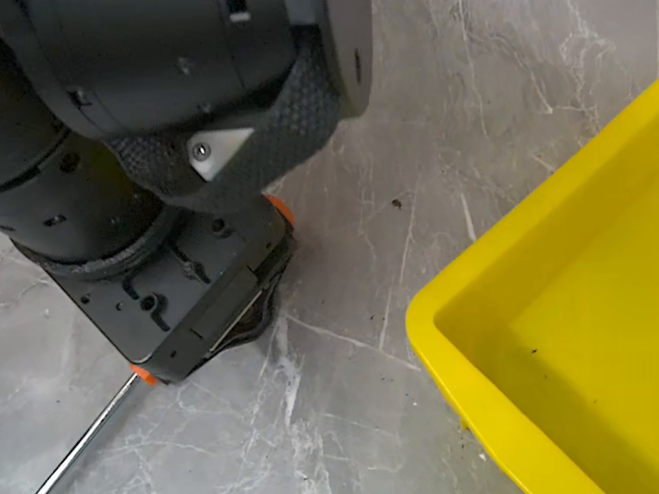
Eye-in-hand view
The point at [141, 410] sits 302 mm from the camera.
The real-world distance between the point at [651, 465] and the point at [161, 481] is approximately 207 mm.
For the point at [416, 54] versus the point at [171, 452], closer to the camera is the point at [171, 452].
